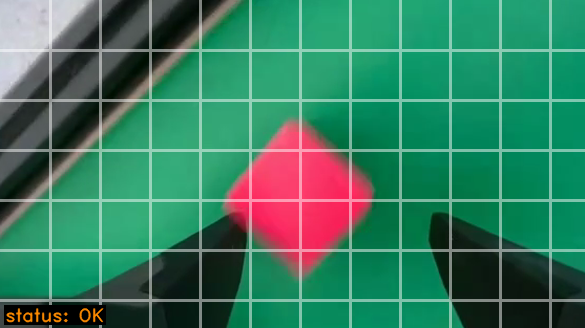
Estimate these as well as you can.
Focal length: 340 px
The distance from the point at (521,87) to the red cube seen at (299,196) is 8 centimeters.
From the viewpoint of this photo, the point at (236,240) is 9 centimeters away.
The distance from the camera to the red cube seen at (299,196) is 10 centimeters.
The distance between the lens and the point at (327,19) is 12 centimeters.
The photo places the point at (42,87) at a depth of 11 centimeters.
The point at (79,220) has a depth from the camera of 14 centimeters.
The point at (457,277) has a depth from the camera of 9 centimeters.
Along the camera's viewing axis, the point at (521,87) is 11 centimeters out.
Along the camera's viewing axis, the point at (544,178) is 11 centimeters out.
